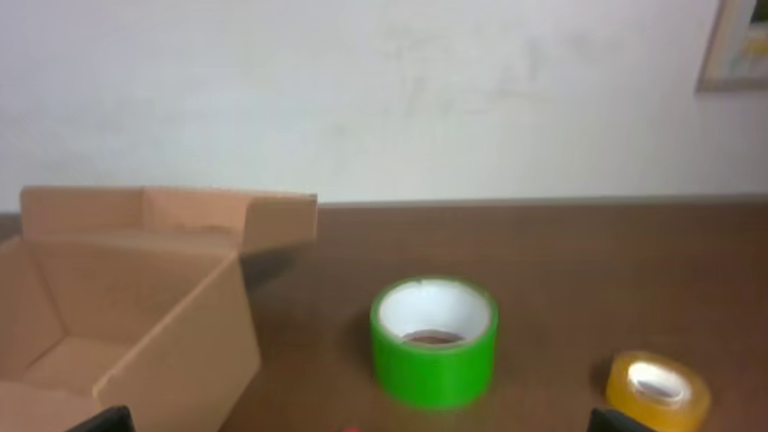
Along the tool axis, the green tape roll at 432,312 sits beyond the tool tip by 25.3 cm.
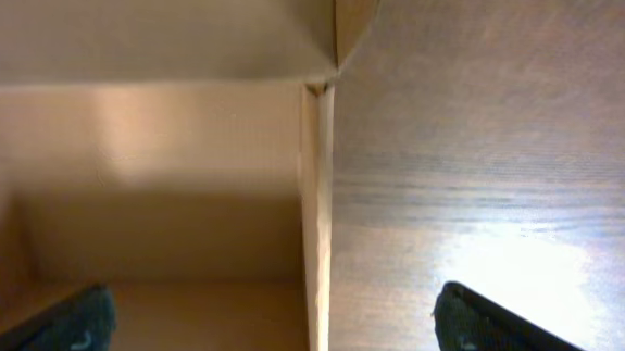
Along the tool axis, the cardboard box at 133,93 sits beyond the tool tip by 12.9 cm.
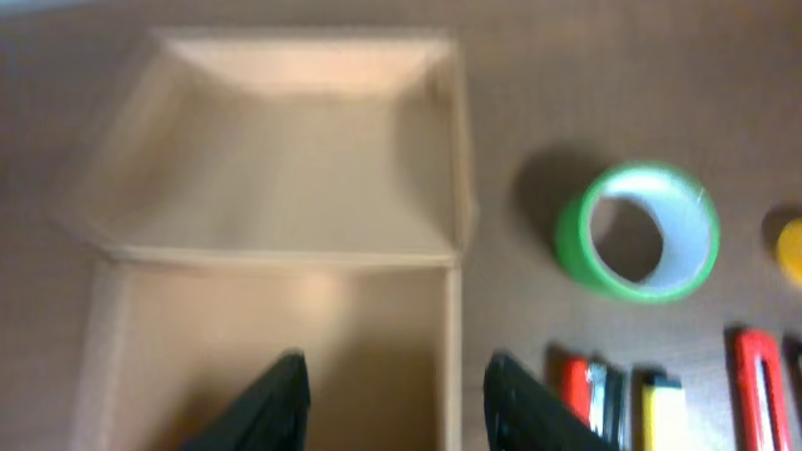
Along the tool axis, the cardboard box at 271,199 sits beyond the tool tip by 15.8 cm.
